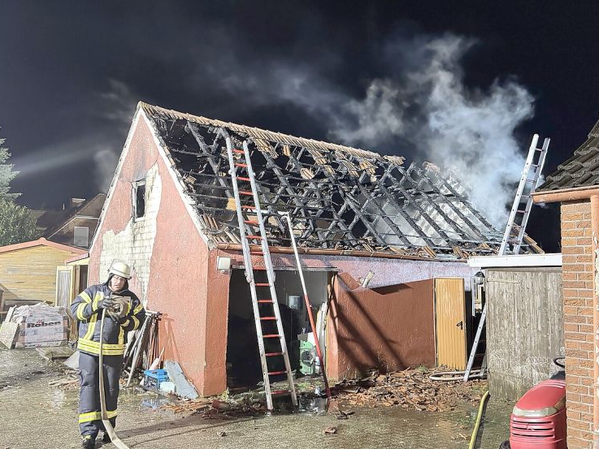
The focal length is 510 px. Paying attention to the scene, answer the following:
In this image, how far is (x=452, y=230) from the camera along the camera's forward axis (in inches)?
559

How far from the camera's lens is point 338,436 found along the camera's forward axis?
657cm

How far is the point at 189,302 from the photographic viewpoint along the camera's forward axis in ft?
29.8

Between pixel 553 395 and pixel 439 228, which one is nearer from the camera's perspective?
pixel 553 395

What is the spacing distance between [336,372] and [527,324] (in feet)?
11.7

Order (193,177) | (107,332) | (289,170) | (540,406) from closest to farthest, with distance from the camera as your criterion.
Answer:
(540,406) → (107,332) → (193,177) → (289,170)

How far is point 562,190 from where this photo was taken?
4.39m

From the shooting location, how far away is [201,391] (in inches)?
336

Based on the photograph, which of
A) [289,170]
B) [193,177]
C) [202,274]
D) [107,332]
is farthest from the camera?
[289,170]

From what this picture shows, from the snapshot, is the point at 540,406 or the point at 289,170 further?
the point at 289,170

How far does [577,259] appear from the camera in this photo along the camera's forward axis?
4.38 m

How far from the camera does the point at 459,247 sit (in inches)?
504

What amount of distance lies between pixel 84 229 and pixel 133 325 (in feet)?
95.4

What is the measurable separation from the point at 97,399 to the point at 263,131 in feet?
30.5

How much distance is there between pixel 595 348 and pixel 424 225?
1115cm

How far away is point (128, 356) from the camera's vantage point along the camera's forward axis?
9939mm

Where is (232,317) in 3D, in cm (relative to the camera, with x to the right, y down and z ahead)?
(-157, 218, 1184)

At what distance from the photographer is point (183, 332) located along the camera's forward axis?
919 cm

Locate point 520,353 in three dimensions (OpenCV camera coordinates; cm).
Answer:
(378, 221, 863)

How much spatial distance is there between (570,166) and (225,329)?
6.09m

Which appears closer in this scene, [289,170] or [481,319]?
[481,319]

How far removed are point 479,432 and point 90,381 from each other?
5.05m

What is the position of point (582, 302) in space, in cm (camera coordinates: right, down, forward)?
(242, 67, 432)
